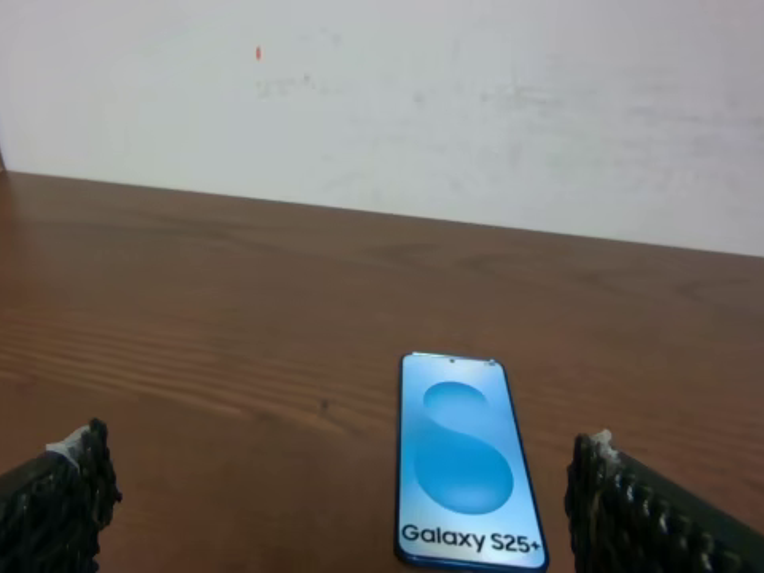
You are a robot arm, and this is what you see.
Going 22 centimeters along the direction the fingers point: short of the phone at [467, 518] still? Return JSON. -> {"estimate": false}
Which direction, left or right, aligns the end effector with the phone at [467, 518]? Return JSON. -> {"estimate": "right"}
